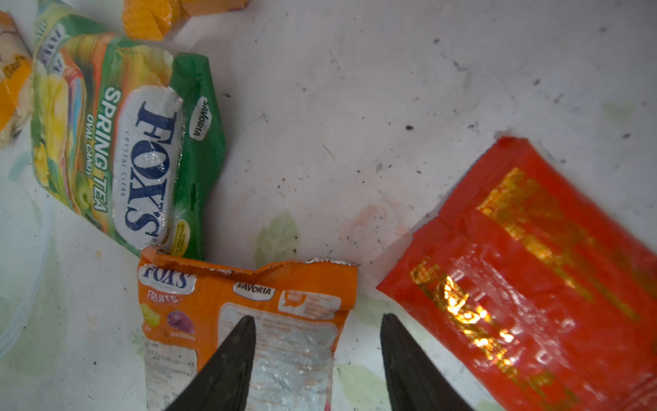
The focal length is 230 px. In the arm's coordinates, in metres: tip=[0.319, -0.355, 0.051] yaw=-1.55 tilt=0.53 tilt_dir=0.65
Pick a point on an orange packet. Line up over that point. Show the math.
Orange packet: pixel (297, 297)
Spot straight below the gripper: (328, 313)
Error right in the picture ≈ -0.014 m
Error up in the picture ≈ 0.006 m
Picture right, in the arm's axes = (cos(yaw), sin(yaw)) = (cos(-1.55), sin(-1.55)) = (0.021, -1.000)
Picture up, in the arm's axes = (-sin(yaw), cos(yaw)) = (1.000, 0.021)
Move = error right · picture right + error up · picture up = -0.014 · (0.021, -1.000) + 0.006 · (1.000, 0.021) = (0.006, 0.014) m
Target = tip + move = (0.319, -0.355) + (0.006, 0.014) = (0.325, -0.341) m
Length of the move = √(0.006² + 0.014²) = 0.015 m
Already lined up (within 0.02 m)? 0.015 < 0.02, so yes
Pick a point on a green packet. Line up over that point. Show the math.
Green packet: pixel (128, 143)
Spot straight below the gripper: (328, 313)
Error right in the picture ≈ -0.111 m
Error up in the picture ≈ 0.078 m
Picture right, in the arm's axes = (cos(yaw), sin(yaw)) = (cos(-1.55), sin(-1.55)) = (0.021, -1.000)
Picture up, in the arm's axes = (-sin(yaw), cos(yaw)) = (1.000, 0.021)
Move = error right · picture right + error up · picture up = -0.111 · (0.021, -1.000) + 0.078 · (1.000, 0.021) = (0.076, 0.113) m
Target = tip + move = (0.319, -0.355) + (0.076, 0.113) = (0.395, -0.242) m
Length of the move = √(0.076² + 0.113²) = 0.136 m
Already lined up (within 0.02 m)? 0.136 ≥ 0.02, so no
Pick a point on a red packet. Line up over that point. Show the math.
Red packet: pixel (525, 280)
Spot straight below the gripper: (328, 313)
Error right in the picture ≈ 0.077 m
Error up in the picture ≈ 0.021 m
Picture right, in the arm's axes = (cos(yaw), sin(yaw)) = (cos(-1.55), sin(-1.55)) = (0.021, -1.000)
Picture up, in the arm's axes = (-sin(yaw), cos(yaw)) = (1.000, 0.021)
Move = error right · picture right + error up · picture up = 0.077 · (0.021, -1.000) + 0.021 · (1.000, 0.021) = (0.023, -0.077) m
Target = tip + move = (0.319, -0.355) + (0.023, -0.077) = (0.342, -0.432) m
Length of the move = √(0.023² + (-0.077)²) = 0.080 m
Already lined up (within 0.02 m)? 0.080 ≥ 0.02, so no
